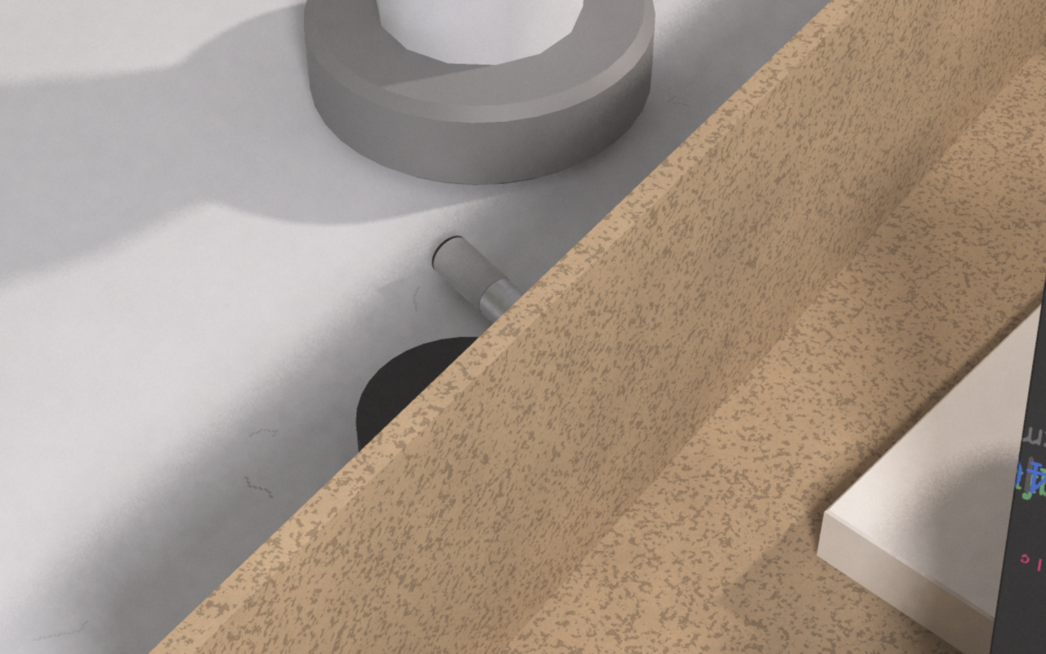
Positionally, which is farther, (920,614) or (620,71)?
(620,71)

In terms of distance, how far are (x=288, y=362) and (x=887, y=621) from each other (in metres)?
0.203

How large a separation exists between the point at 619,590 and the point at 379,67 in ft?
0.705

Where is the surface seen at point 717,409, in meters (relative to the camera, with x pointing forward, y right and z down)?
(0.590, 0.060, 0.025)

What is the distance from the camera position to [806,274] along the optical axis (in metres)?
0.606

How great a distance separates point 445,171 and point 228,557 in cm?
17.1

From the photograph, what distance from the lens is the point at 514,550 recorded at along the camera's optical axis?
503 millimetres

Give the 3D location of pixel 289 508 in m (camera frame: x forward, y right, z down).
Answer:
(0.566, -0.069, 0.054)

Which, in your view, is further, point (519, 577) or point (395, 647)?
point (519, 577)

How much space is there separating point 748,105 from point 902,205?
0.165 m

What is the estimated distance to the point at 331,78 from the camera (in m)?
0.663

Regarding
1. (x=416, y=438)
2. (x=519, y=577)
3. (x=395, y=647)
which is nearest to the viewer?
(x=416, y=438)

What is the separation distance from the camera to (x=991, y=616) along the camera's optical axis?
51.0 centimetres

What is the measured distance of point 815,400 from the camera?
59.3 centimetres

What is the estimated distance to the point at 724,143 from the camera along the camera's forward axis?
50.2 centimetres

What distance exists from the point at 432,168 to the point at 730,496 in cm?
16.9

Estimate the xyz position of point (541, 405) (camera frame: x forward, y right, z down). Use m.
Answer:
(0.477, 0.005, 0.019)

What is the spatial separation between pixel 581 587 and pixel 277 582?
0.157 meters

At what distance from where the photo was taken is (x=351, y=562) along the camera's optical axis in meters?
0.427

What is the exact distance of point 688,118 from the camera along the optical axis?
694 mm

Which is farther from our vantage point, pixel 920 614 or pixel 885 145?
pixel 885 145

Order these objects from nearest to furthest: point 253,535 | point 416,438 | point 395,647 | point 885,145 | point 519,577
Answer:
point 416,438 → point 395,647 → point 519,577 → point 253,535 → point 885,145

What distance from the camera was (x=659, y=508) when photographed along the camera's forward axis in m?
0.563
